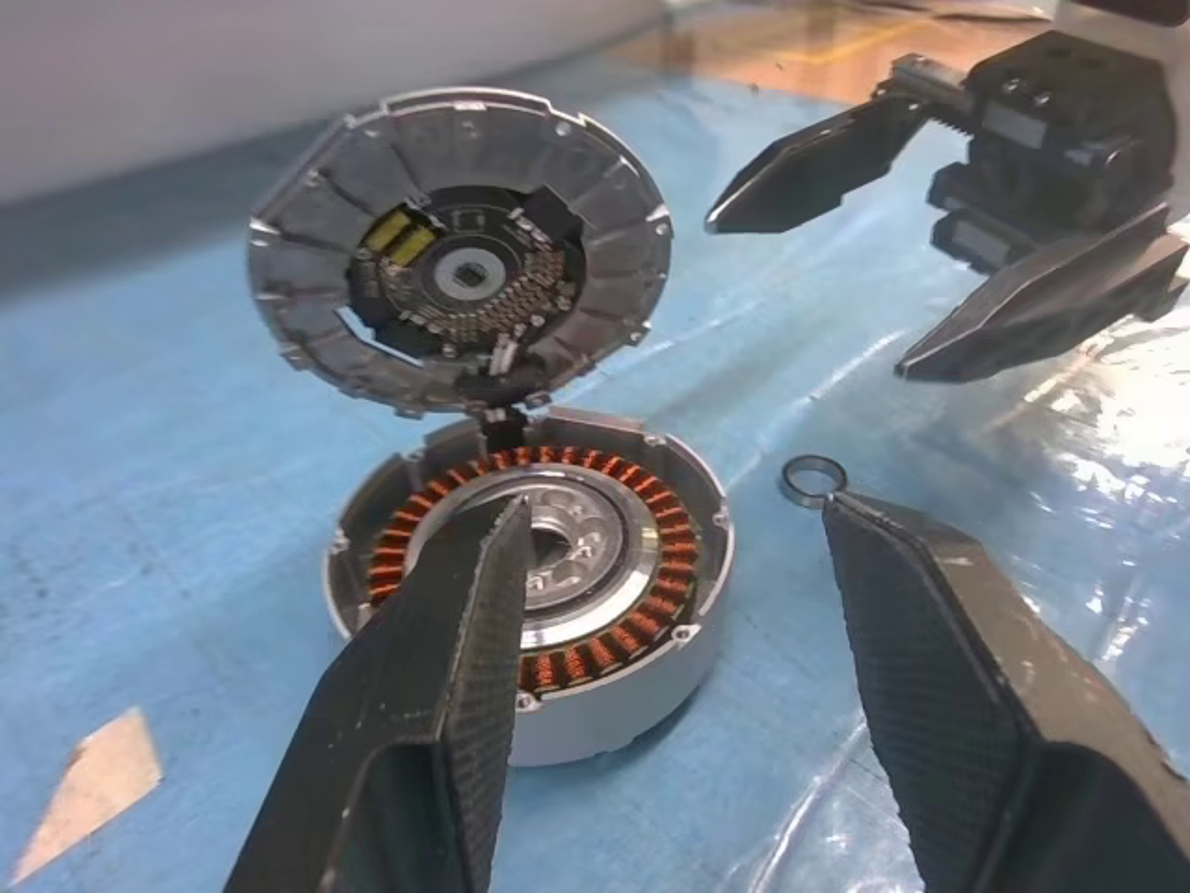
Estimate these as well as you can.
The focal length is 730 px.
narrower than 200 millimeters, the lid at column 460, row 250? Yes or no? Yes.
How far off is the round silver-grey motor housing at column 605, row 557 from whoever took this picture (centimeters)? Roughly 16 centimeters.
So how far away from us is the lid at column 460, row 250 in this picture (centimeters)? Roughly 16 centimeters.
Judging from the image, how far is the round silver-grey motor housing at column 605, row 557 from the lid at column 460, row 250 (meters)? Roughly 0.07 meters.
